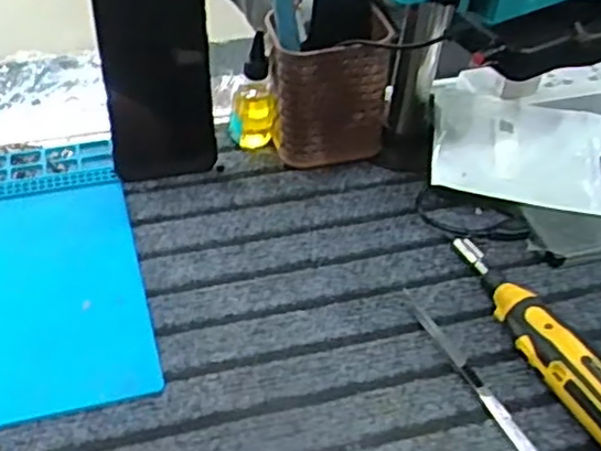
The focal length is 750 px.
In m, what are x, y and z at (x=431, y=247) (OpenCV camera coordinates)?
(0.096, 0.016, 0.551)

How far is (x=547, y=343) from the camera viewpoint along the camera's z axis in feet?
1.519

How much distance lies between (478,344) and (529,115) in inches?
9.46

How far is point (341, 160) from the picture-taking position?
2.004 ft

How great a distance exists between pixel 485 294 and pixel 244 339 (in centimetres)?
16.9

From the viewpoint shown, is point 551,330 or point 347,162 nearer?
point 551,330

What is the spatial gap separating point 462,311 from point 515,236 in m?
0.085

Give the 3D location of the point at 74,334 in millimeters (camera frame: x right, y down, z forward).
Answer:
(-144, 70, 469)

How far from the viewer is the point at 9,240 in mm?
529

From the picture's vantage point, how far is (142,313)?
48.5cm

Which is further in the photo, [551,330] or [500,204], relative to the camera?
[500,204]

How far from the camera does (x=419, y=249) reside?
54.9 centimetres

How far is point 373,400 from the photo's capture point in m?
0.453

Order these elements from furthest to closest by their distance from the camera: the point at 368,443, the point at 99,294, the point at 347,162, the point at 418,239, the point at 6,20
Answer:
the point at 6,20 → the point at 347,162 → the point at 418,239 → the point at 99,294 → the point at 368,443

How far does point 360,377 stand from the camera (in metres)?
0.465

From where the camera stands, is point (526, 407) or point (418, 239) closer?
point (526, 407)

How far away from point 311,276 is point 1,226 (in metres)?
0.231

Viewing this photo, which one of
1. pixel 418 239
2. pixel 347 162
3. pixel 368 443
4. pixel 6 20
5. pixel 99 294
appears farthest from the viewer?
pixel 6 20

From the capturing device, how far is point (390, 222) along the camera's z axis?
22.40 inches

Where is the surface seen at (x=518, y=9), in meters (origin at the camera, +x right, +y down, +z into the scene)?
(0.134, -0.133, 0.464)

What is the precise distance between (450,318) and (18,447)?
282 millimetres

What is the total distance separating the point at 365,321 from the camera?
1.627 ft

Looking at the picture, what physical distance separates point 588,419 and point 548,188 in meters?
0.210
